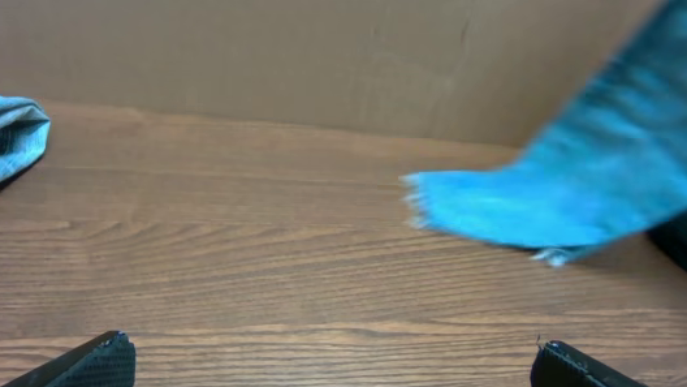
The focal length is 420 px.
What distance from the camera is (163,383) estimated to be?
25.1 centimetres

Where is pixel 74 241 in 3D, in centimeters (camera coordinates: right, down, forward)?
(-21.6, 3.9, 33.3)

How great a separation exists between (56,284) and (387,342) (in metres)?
0.24

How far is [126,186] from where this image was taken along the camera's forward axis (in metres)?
0.41

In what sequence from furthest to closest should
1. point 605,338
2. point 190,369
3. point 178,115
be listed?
point 178,115, point 605,338, point 190,369

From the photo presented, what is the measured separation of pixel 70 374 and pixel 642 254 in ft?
2.07

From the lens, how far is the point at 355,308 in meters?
0.34

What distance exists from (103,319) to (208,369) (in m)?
0.08

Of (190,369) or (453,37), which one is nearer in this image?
(190,369)

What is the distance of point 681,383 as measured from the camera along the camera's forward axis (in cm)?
35.4

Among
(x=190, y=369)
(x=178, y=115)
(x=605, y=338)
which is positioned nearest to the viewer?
(x=190, y=369)

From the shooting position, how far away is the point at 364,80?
630 millimetres

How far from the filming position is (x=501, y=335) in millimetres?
355

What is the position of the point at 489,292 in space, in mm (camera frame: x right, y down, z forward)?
(139, 94, 399)

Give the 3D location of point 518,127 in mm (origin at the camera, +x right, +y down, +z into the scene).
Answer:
(305, -115, 744)

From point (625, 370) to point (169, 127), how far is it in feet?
1.79

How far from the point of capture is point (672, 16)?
42.2 cm

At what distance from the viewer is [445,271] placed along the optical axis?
41.1 centimetres

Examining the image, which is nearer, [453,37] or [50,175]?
[50,175]

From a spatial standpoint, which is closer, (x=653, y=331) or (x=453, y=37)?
(x=653, y=331)

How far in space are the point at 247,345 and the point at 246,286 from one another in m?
0.06

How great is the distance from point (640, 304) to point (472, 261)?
7.26 inches

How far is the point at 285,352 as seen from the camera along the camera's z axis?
29.1 centimetres
